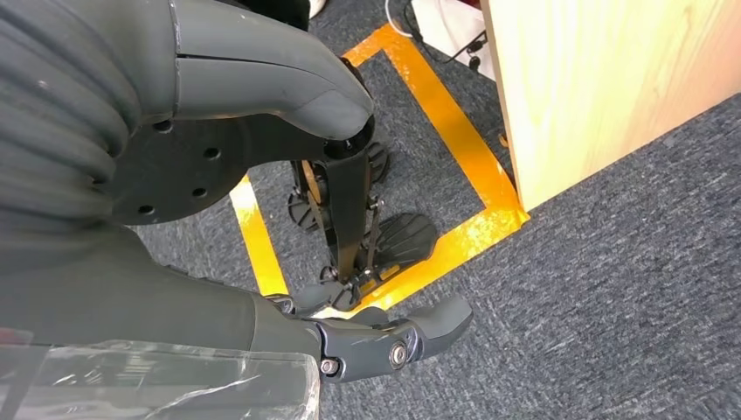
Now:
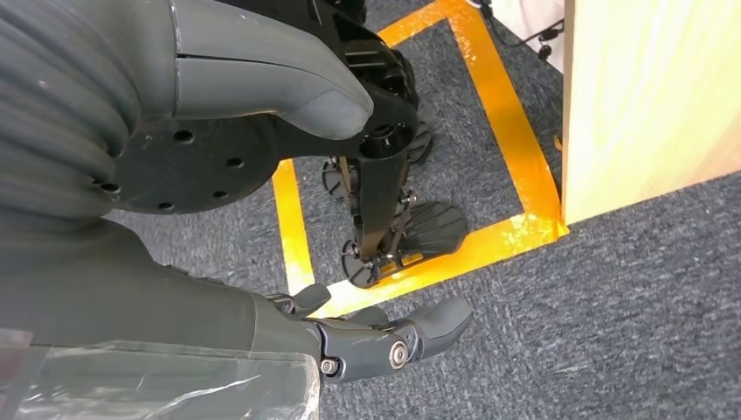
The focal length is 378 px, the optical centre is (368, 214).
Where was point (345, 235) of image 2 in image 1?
[320, 263]
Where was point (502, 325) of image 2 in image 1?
[487, 317]
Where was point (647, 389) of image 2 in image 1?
[631, 348]
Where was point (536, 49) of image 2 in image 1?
[467, 62]
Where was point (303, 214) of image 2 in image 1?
[275, 251]
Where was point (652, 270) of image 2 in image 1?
[609, 237]
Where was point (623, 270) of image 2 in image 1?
[585, 243]
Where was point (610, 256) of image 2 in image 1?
[571, 232]
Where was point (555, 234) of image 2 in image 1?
[518, 222]
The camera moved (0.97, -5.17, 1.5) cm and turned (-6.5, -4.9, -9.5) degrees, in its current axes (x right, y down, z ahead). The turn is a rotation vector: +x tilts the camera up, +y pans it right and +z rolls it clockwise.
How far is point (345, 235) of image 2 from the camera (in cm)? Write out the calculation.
Match in image 1: (320, 263)
Lens distortion: small
With the camera's turn undone = (320, 263) rotated by (6.5, 4.9, 9.5) degrees = (349, 214)
Shift in y = 214 - 235 = -21 px
Pixels from centre = 214 - 214 = 0 px
Depth = (focal length * move down - pixels from centre * move ahead) / shift = (378 * (-5.17) - 0 * 1.5) / (-21) = (-1954.26 - 0) / (-21) = -1954.26 / (-21) = 93.1 cm
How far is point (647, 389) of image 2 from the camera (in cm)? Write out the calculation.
Match in image 1: (631, 348)
Lens distortion: small
With the camera's turn undone = (631, 348) rotated by (6.5, 4.9, 9.5) degrees = (646, 353)
Shift in y = 353 - 389 = -36 px
Pixels from centre = 353 - 214 = 139 px
Depth = (focal length * move down - pixels from centre * move ahead) / shift = (378 * (-5.17) - 139 * 1.5) / (-36) = (-1954.26 - 208.5) / (-36) = -2162.76 / (-36) = 60.1 cm
